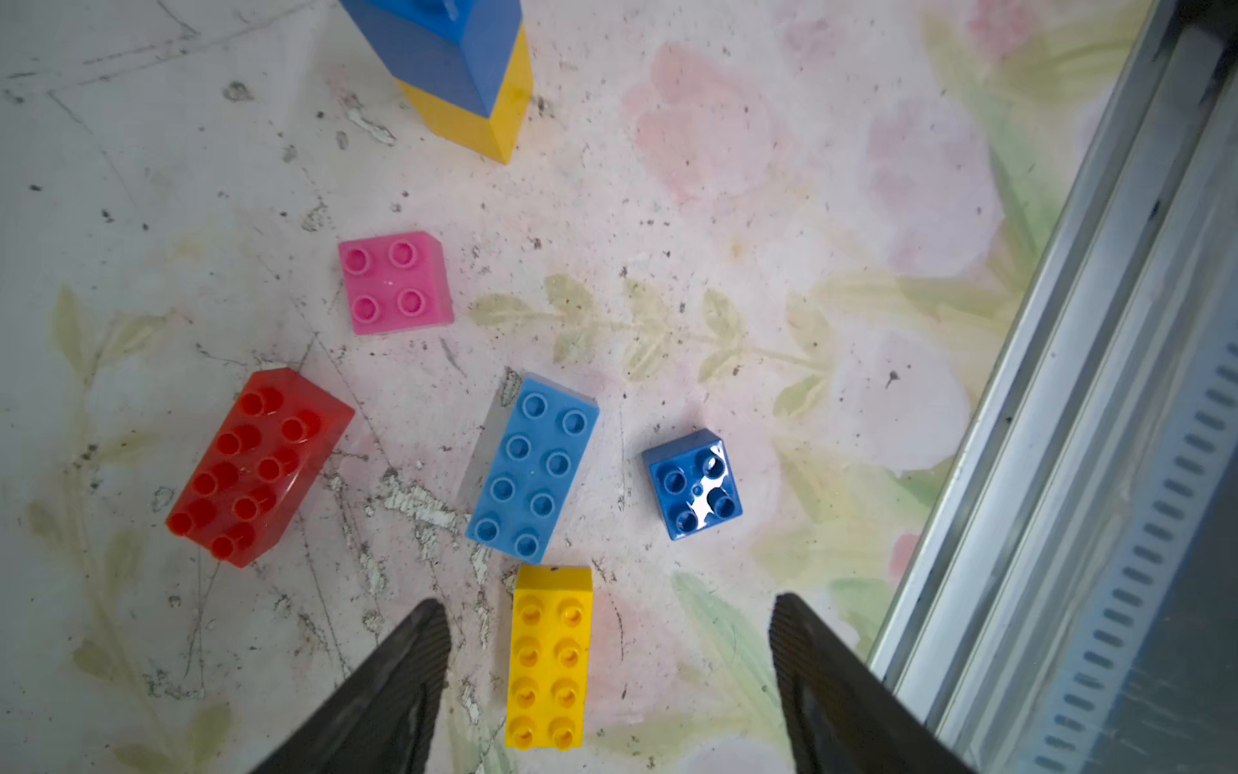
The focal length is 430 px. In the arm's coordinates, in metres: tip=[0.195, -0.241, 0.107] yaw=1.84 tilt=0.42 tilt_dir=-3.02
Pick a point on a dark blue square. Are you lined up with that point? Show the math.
Dark blue square: at (690, 463)
Where the gripper would land: (596, 486)
Gap right in the image ~ 0.037 m
Gap up in the image ~ 0.014 m
Image right, in the arm's axes = (cos(yaw), sin(yaw)) = (cos(1.84), sin(1.84)) = (-0.266, 0.964)
Image up, in the arm's axes = (-sin(yaw), cos(yaw)) = (-0.964, -0.266)
Move = gap right * image right + gap up * image up = 0.037 * (-0.266, 0.964) + 0.014 * (-0.964, -0.266) = (-0.023, 0.032) m
New position = tip + move = (0.195, -0.241) + (-0.023, 0.032) = (0.172, -0.209) m
Distance to move = sqrt((-0.023)**2 + 0.032**2) = 0.039 m
Lined up (within 0.02 m)? 0.039 >= 0.02, so no
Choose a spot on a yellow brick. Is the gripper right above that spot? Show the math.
Yellow brick: at (552, 616)
Where the gripper would land: (596, 486)
Gap right in the image ~ -0.018 m
Gap up in the image ~ -0.044 m
Image right, in the arm's axes = (cos(yaw), sin(yaw)) = (cos(1.84), sin(1.84)) = (-0.266, 0.964)
Image up, in the arm's axes = (-sin(yaw), cos(yaw)) = (-0.964, -0.266)
Move = gap right * image right + gap up * image up = -0.018 * (-0.266, 0.964) + (-0.044) * (-0.964, -0.266) = (0.047, -0.006) m
New position = tip + move = (0.195, -0.241) + (0.047, -0.006) = (0.242, -0.247) m
Distance to move = sqrt(0.047**2 + (-0.006)**2) = 0.047 m
Lined up (within 0.02 m)? 0.047 >= 0.02, so no
